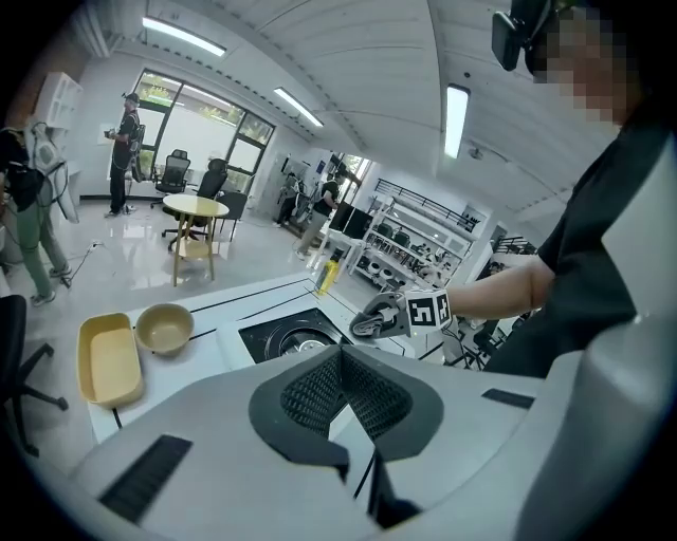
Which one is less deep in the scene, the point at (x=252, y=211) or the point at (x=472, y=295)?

The point at (x=472, y=295).

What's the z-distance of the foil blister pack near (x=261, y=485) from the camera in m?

No foil blister pack visible.

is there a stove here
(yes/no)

Yes.

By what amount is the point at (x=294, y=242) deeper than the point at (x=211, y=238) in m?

2.47 metres.

